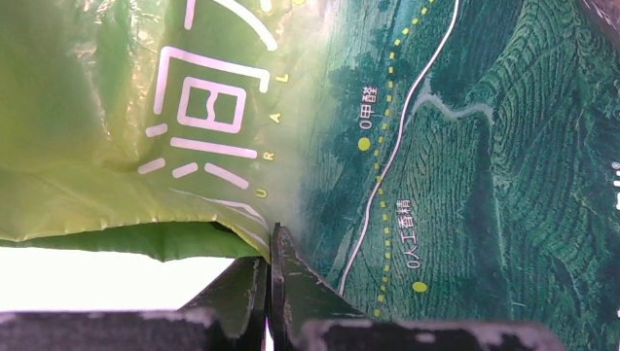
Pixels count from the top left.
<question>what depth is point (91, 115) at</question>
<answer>Approx. 153 mm.</answer>
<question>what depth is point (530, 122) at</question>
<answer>Approx. 173 mm.</answer>
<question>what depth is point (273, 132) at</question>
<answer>Approx. 160 mm.</answer>
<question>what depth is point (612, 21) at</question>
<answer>Approx. 226 mm.</answer>
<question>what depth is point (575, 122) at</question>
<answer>Approx. 178 mm.</answer>
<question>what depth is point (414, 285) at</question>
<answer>Approx. 160 mm.</answer>
